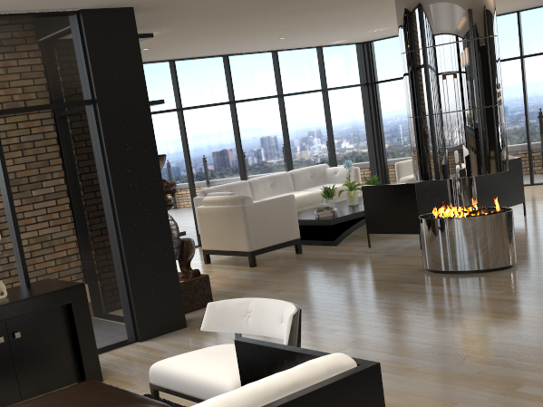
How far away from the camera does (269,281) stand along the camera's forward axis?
8.51 metres

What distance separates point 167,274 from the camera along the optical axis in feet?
22.5

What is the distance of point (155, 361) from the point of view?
19.7ft

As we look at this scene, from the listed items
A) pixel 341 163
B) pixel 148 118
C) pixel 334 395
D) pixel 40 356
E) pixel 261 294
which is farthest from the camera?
pixel 341 163

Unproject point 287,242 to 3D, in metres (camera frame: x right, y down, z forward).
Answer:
(0.20, 0.48, 9.85)

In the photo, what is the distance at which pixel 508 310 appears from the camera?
6093 mm

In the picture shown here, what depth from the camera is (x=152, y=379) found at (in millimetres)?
4397

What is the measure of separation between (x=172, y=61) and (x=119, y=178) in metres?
5.47

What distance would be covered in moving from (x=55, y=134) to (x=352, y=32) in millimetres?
6725

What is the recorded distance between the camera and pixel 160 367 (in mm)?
4341

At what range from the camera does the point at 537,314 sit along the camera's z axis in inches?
232

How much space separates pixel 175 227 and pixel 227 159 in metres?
4.86

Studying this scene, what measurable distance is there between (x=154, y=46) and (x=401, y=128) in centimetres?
583

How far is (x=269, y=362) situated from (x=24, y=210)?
11.4 feet

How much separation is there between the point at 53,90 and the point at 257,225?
148 inches

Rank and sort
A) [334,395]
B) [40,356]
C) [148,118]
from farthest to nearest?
[148,118] → [40,356] → [334,395]

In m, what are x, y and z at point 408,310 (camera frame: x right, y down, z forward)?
(1.10, 0.87, 6.50)

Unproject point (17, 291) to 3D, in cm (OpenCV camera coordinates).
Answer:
(-183, 63, 565)

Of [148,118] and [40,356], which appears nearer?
[40,356]

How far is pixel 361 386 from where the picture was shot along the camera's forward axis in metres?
2.81

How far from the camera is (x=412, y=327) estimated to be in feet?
19.6

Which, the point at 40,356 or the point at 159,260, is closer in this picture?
the point at 40,356
